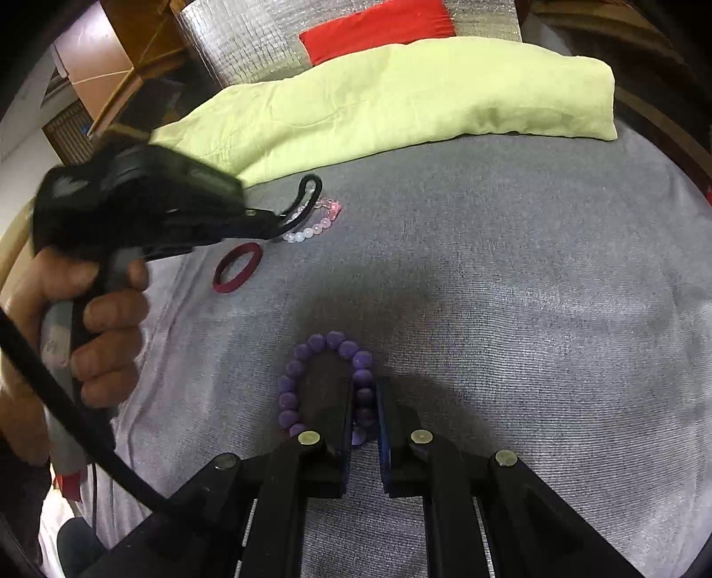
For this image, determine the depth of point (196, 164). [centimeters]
I'd say 9.9 cm.

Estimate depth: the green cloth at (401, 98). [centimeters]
Its depth is about 22.0 cm.

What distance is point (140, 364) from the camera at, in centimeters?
I'd say 20.1 cm.

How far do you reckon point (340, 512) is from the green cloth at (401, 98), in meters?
Roughly 0.341 m in a straight line.

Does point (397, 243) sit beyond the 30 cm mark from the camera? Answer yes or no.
no

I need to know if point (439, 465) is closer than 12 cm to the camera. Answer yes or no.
yes

